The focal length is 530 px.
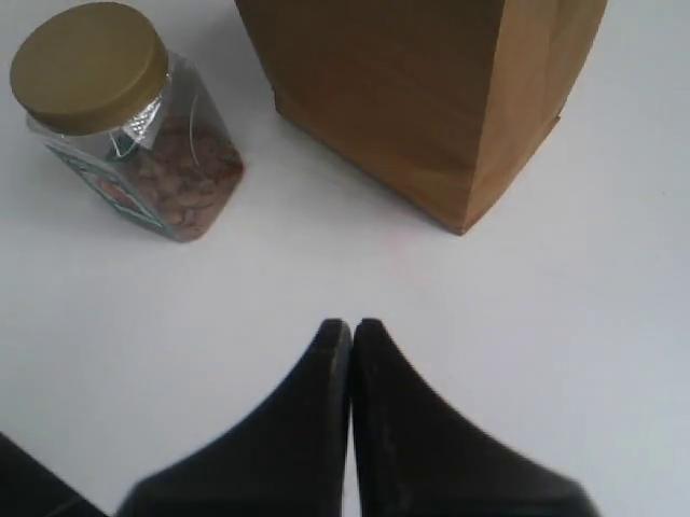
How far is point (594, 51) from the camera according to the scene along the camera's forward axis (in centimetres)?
50.0

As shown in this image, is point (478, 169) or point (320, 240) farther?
point (320, 240)

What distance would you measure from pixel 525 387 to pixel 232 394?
21.5cm

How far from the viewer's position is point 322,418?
0.246 ft

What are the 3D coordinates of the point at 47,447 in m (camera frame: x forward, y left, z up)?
(0.401, 0.221, -0.157)

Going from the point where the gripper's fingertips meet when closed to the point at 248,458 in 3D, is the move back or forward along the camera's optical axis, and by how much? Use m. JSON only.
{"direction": "back", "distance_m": 0.057}

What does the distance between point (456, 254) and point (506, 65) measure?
17.4 cm

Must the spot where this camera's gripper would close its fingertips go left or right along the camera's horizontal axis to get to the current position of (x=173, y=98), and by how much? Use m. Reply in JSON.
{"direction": "left", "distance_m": 0.115}

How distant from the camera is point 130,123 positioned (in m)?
0.337

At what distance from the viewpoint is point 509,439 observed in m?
0.369

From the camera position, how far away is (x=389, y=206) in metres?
0.454

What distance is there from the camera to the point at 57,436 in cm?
40.3

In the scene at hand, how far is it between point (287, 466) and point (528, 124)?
1.258 ft

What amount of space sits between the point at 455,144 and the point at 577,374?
186 mm

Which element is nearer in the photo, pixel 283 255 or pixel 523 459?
pixel 523 459

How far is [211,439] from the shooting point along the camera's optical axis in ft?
1.279

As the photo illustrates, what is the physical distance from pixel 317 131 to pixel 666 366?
0.325 metres

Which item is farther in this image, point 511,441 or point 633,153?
point 633,153

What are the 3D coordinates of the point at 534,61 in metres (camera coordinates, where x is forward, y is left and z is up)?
(0.324, -0.115, 0.106)

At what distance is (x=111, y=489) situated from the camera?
1.257ft

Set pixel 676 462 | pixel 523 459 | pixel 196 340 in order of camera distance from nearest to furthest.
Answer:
pixel 523 459
pixel 676 462
pixel 196 340

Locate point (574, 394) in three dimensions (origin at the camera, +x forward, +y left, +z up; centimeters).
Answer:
(37.7, -16.2, -11.1)

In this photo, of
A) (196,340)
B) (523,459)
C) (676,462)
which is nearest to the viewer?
(523,459)

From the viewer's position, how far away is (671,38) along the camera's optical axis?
49.7cm

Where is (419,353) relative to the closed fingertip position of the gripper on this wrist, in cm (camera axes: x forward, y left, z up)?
(27.9, -5.6, -5.4)

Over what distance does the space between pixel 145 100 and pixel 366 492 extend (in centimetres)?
30.9

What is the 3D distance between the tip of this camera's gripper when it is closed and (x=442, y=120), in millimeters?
259
